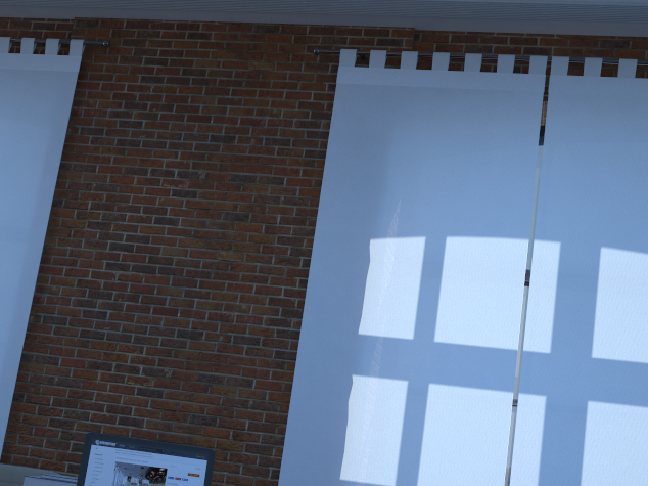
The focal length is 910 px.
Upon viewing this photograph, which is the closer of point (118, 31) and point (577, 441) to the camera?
point (577, 441)

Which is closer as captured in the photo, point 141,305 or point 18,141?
point 141,305

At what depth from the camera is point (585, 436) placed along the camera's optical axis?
499cm

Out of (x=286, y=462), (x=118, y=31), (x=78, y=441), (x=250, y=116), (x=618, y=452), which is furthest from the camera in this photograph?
(x=118, y=31)

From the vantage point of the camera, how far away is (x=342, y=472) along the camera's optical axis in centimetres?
522

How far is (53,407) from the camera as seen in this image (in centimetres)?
580

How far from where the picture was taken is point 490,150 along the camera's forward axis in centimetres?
559

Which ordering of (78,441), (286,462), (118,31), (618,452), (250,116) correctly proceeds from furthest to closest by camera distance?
(118,31) → (250,116) → (78,441) → (286,462) → (618,452)

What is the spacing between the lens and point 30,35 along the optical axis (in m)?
6.67

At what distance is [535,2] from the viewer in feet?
18.0

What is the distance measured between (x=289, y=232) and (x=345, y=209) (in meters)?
0.40

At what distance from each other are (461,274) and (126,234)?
2.23 metres

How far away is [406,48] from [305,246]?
145 cm

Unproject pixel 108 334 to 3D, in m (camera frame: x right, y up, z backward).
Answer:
(-1.39, -0.59, -5.86)

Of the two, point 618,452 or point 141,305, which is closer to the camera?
point 618,452

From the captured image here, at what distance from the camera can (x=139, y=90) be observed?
6.32 m

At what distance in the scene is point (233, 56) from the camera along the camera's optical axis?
6.24 meters

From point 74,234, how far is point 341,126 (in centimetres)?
193

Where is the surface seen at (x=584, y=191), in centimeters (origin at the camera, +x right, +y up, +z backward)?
(155, 30, -539)

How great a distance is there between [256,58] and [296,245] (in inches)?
52.9

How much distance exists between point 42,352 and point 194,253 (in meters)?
1.19

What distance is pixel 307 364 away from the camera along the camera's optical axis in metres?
5.45

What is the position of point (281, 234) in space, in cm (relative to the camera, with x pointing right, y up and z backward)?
(-27, 5, -580)
